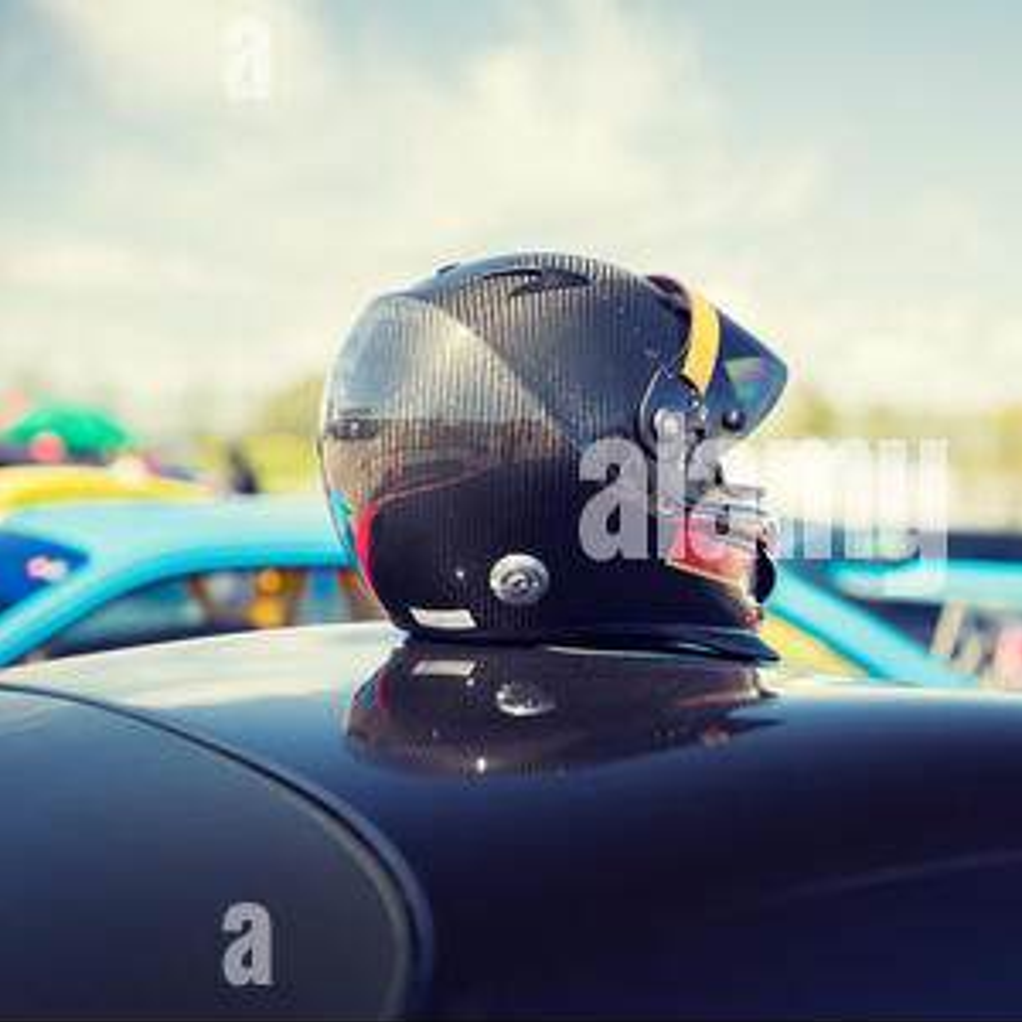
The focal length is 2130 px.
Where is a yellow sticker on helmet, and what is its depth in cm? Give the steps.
Location: (700, 342)
Edges: (700, 294), (703, 393)
Apparent size = √((703 - 700)² + (393 - 294)²) = 99 px
Real size ≈ 7.2 cm
Depth = focal length × real size / apparent size = 2130 × 7.2 / 99 = 154.9 cm
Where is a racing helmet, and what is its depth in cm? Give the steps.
Location: (553, 458)
Edges: (325, 393), (764, 522)
Apparent size = √((764 - 325)² + (522 - 393)²) = 458 px
Real size ≈ 31.5 cm
Depth = focal length × real size / apparent size = 2130 × 31.5 / 458 = 146.5 cm
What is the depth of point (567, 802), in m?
1.03
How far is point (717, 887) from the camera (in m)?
0.99
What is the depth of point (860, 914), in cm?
99.4
